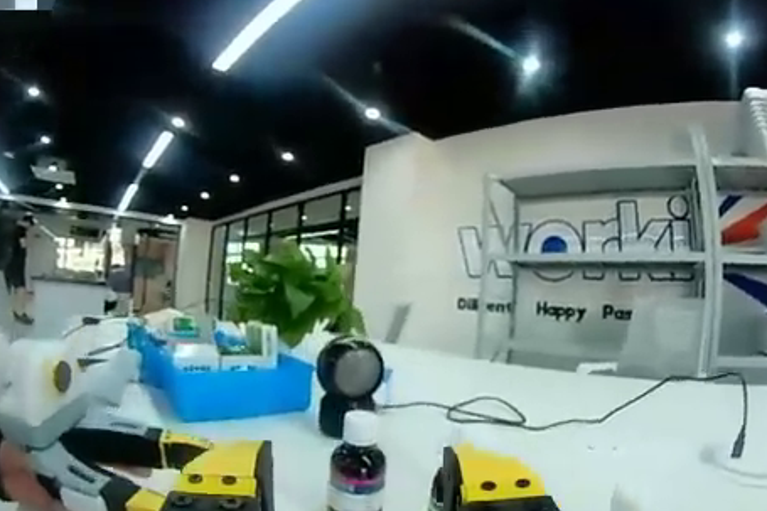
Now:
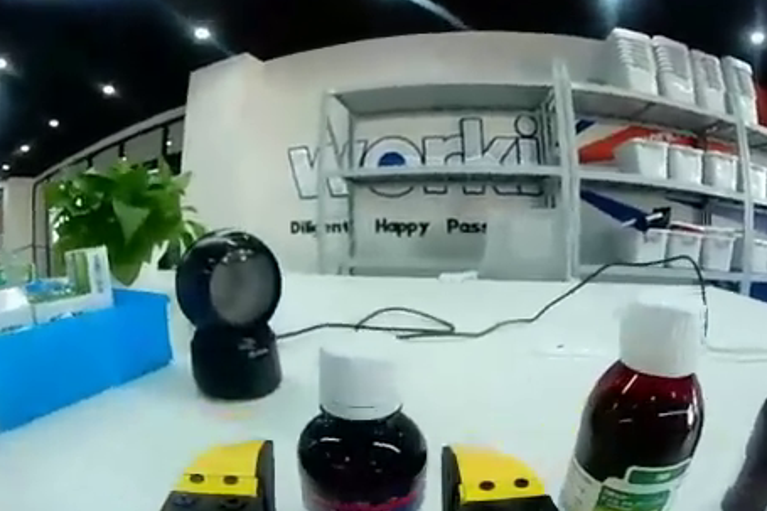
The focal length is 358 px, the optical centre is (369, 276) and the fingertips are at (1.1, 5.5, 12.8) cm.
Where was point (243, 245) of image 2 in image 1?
[361, 347]
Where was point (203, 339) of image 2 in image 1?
[328, 400]
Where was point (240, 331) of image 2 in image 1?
[351, 399]
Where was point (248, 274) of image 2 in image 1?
[361, 365]
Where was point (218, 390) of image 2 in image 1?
[332, 432]
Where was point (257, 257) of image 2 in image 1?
[369, 355]
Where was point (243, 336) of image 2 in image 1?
[353, 403]
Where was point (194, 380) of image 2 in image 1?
[319, 423]
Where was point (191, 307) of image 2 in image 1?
[323, 379]
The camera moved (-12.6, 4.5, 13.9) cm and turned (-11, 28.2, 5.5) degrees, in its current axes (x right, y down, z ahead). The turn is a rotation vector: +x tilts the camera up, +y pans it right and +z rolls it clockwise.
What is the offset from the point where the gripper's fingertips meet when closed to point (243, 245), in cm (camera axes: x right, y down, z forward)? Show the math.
In image 1: (361, 347)
Lens distortion: too large to triangulate
Estimated depth ≈ 28.4 cm
Right of the camera ≈ -10.5 cm
Down from the camera ≈ -2.6 cm
From the fingertips = (right, down, depth) − fingertips = (-10.5, -2.6, 28.4) − (1.1, 5.5, 12.8) = (-11.6, -8.1, 15.6) cm
Would closing now pinch that exact spot? no
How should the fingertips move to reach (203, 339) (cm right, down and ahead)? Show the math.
In image 1: (328, 400)
Lens distortion: too large to triangulate
Estimated depth ≈ 27.1 cm
Right of the camera ≈ -13.9 cm
Down from the camera ≈ 5.3 cm
From the fingertips = (right, down, depth) − fingertips = (-13.9, 5.3, 27.1) − (1.1, 5.5, 12.8) = (-15.0, -0.2, 14.3) cm
Would closing now pinch that exact spot? no
